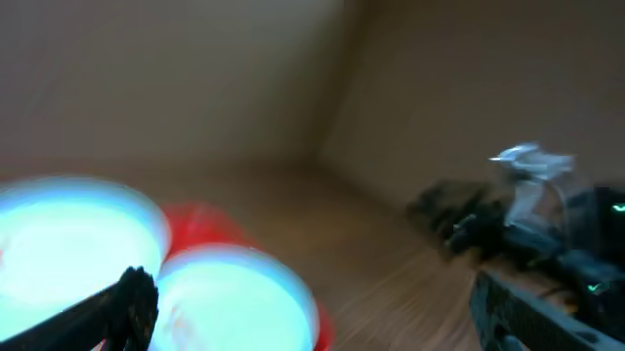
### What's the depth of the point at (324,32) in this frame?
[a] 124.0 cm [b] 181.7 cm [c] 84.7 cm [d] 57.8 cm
c

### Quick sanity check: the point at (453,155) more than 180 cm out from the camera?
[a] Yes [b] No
b

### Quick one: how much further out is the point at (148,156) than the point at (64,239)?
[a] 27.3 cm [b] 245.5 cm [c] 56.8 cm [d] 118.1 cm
a

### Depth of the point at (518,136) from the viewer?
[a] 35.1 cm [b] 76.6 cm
b

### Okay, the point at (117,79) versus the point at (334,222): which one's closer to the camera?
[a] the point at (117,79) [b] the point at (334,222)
a

